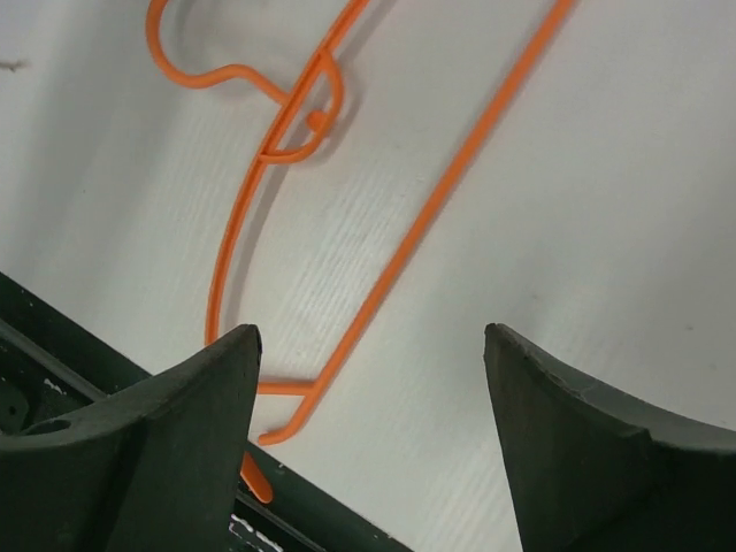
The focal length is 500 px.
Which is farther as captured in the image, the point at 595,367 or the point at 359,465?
the point at 359,465

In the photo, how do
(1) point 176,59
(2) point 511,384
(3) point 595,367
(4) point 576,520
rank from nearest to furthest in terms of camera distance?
(4) point 576,520, (2) point 511,384, (3) point 595,367, (1) point 176,59

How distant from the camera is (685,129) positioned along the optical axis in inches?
8.70

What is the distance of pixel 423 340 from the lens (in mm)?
257

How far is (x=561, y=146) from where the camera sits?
0.235m

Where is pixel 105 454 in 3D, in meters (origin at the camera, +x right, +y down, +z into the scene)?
(-0.034, 0.023, 0.065)

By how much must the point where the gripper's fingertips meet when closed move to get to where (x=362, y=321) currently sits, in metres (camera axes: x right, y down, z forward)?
(-0.003, 0.007, 0.113)

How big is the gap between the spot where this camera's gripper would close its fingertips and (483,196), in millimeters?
125

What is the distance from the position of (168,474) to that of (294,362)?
0.193 meters

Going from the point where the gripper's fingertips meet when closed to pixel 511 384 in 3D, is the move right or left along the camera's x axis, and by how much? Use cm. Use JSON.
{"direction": "right", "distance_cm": 3.4}

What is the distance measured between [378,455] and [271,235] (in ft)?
0.437

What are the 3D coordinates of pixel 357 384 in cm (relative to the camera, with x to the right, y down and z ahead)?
(-0.6, 5.8, 26.7)

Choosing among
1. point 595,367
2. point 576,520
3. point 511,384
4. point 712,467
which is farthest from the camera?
point 595,367

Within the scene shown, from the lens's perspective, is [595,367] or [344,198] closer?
[595,367]

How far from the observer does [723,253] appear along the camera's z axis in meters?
0.220

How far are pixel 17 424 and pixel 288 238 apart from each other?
217 mm

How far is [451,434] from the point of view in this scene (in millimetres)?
256

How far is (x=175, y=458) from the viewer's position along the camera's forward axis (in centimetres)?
8.6

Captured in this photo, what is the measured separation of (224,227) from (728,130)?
9.95 inches

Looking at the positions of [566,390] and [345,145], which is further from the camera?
[345,145]

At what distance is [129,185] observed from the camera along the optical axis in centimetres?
29.7

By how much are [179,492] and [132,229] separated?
0.803 ft

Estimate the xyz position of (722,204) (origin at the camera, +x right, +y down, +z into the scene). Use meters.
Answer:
(0.159, -0.032, 0.219)

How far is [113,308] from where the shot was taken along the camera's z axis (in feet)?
1.002

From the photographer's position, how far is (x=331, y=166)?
0.264 m

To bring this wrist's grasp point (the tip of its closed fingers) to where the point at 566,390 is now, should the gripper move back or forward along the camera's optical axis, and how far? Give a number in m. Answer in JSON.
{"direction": "back", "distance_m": 0.058}

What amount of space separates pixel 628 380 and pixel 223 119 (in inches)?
9.86
